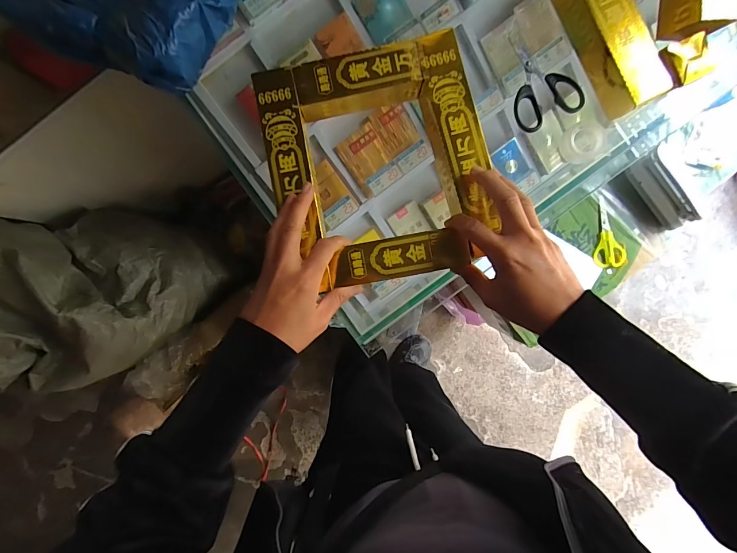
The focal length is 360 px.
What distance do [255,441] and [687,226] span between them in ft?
5.527

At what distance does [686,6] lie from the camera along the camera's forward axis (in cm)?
37.5

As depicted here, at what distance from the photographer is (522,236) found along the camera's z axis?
311 millimetres

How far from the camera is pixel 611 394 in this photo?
29.9 cm

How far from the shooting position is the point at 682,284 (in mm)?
1236

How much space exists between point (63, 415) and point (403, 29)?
5.466 feet

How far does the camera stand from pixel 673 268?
4.052 ft

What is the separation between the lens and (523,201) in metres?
0.325

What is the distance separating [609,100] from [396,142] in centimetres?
26.8

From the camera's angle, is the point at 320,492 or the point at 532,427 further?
the point at 532,427

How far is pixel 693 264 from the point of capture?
1224mm

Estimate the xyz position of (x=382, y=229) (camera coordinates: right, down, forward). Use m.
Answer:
(0.023, -0.077, 0.579)

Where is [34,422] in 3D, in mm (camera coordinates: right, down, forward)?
(-1206, 529, 1285)

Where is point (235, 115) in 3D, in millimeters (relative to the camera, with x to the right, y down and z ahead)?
(-189, -229, 505)

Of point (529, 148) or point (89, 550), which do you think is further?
point (529, 148)

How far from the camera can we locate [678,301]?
124.2cm

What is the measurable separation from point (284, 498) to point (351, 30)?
62.3 cm

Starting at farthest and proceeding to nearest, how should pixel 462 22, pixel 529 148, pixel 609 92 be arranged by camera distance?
pixel 529 148, pixel 462 22, pixel 609 92

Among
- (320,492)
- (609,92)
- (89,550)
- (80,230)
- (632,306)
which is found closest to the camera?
(89,550)

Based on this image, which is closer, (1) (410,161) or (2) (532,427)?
(1) (410,161)

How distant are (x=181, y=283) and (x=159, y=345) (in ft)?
0.601

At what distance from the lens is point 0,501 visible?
4.400 ft

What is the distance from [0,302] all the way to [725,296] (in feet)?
6.832
